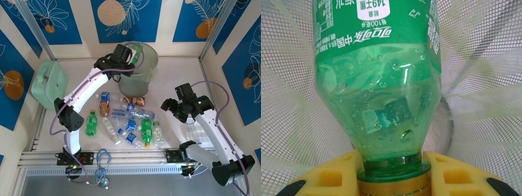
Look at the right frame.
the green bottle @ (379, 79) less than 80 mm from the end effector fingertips Yep
